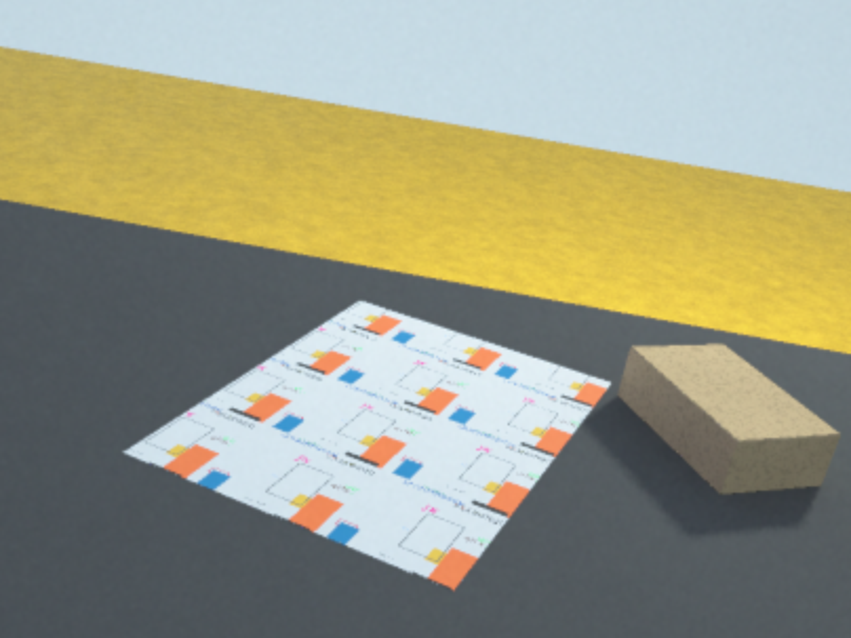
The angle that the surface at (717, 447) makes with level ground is 90 degrees.
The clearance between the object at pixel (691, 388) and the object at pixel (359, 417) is 9mm.
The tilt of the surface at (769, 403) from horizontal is 0 degrees.
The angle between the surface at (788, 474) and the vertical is 0 degrees.
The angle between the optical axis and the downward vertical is 67 degrees.
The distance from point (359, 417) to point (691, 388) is 220mm.
